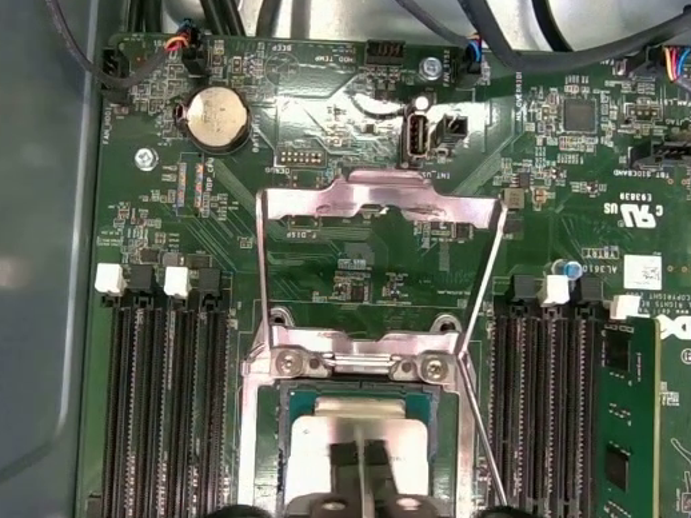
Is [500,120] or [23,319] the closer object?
[23,319]

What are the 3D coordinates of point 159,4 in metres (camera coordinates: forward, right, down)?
(0.191, -0.069, -0.094)

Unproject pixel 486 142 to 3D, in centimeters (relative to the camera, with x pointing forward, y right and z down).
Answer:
(18.0, 4.8, -4.0)

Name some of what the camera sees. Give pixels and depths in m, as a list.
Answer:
- cpu (352, 423): 0.166 m

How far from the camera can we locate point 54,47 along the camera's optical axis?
146 millimetres

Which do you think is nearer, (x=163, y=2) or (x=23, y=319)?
(x=23, y=319)

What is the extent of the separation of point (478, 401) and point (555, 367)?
0.027 m

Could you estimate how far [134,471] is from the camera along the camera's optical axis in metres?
0.168

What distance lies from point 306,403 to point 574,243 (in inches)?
4.07

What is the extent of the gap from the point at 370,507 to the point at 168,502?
0.278 feet

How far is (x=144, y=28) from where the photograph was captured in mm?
189

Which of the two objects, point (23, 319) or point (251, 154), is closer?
point (23, 319)

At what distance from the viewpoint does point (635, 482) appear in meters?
0.152

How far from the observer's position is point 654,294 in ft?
0.592

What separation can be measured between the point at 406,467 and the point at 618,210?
0.111 m

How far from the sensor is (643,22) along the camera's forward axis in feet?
0.649

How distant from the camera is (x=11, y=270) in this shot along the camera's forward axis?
0.433 feet

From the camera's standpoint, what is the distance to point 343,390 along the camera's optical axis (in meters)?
0.170
